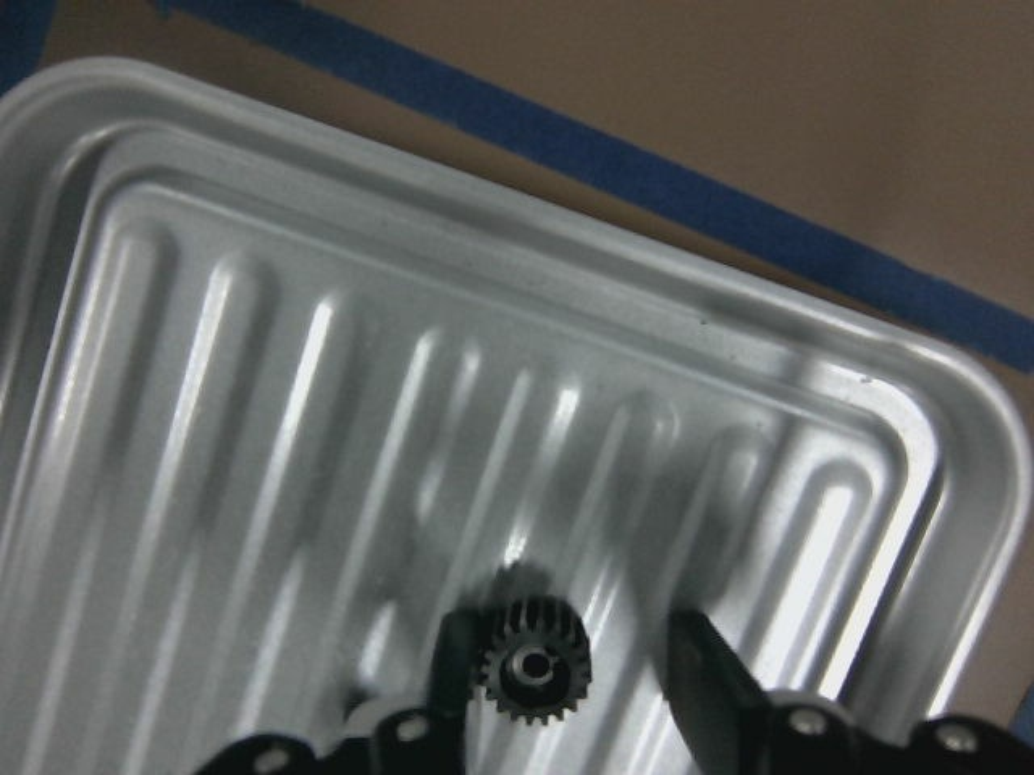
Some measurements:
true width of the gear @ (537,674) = 20 mm.
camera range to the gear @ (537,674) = 144 mm.
